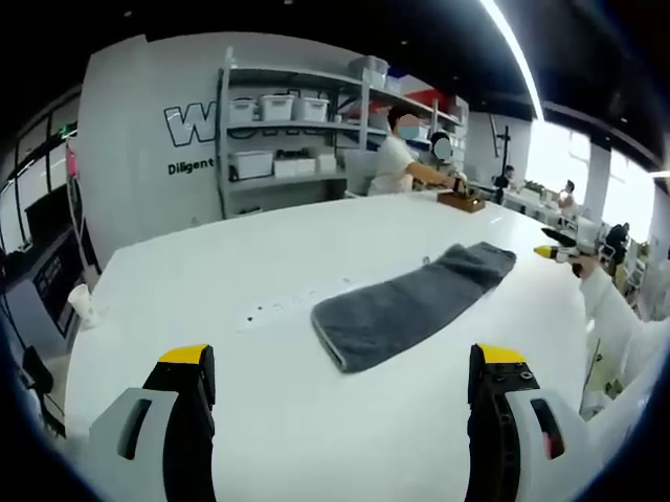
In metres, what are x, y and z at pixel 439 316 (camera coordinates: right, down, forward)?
(0.190, 0.125, 0.381)

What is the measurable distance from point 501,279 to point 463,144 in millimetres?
4453

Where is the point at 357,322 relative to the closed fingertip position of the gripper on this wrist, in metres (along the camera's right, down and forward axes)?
(0.033, 0.073, 0.243)

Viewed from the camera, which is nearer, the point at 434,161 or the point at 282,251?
the point at 282,251

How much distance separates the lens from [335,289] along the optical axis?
466mm

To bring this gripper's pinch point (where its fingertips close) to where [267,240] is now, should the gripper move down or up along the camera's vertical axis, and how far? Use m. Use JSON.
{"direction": "up", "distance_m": 0.085}

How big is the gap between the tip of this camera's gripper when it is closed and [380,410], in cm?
19.7

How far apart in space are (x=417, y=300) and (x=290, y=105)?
1972 mm

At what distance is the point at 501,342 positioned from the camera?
1.026 feet

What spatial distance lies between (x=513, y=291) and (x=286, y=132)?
2675 mm

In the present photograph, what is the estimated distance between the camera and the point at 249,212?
95.01 inches

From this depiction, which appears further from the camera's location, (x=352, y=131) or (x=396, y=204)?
(x=352, y=131)

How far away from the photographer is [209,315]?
1.186ft

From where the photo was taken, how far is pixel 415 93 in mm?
3306

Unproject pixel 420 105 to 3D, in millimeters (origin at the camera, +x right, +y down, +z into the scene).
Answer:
(1197, -2166, 2613)

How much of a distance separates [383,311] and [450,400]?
0.681 ft

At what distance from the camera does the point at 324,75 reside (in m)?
1.711

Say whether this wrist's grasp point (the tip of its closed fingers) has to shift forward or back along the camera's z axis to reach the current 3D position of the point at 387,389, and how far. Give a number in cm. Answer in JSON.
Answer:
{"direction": "forward", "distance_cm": 13.5}

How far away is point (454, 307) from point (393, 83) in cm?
303.5

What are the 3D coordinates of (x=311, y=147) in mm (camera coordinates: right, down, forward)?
(-362, -1329, 2629)

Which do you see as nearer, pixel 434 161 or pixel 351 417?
pixel 351 417

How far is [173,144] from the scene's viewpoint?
5.304 feet

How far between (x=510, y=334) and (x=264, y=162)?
89.77 inches

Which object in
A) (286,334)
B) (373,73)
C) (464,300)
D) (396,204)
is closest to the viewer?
(286,334)

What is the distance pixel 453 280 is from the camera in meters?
0.490

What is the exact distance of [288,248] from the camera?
62.2 cm

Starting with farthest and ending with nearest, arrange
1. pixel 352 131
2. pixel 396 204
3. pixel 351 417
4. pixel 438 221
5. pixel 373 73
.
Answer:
pixel 352 131 > pixel 373 73 > pixel 396 204 > pixel 438 221 > pixel 351 417
